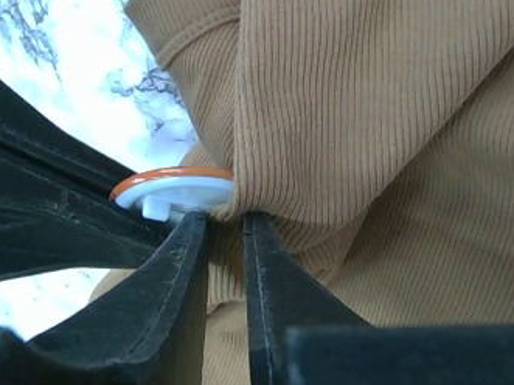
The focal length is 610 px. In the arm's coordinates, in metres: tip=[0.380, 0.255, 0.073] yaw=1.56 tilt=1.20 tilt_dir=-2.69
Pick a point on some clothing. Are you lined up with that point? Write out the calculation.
Clothing: pixel (466, 70)
Where the gripper would land, going straight down: (232, 225)
Error right in the picture ≈ 0.048 m
Error up in the picture ≈ 0.035 m
Picture right, in the arm's axes = (cos(yaw), sin(yaw)) = (cos(1.56), sin(1.56)) = (0.011, 1.000)
Picture up, in the arm's axes = (-sin(yaw), cos(yaw)) = (-1.000, 0.011)
Move = error right · picture right + error up · picture up = 0.048 · (0.011, 1.000) + 0.035 · (-1.000, 0.011) = (-0.034, 0.048) m
Goal = tip + move = (0.380, 0.255) + (-0.034, 0.048) = (0.346, 0.303) m
Length of the move = √((-0.034)² + 0.048²) = 0.059 m
Lined up (within 0.02 m)? 0.059 ≥ 0.02, so no
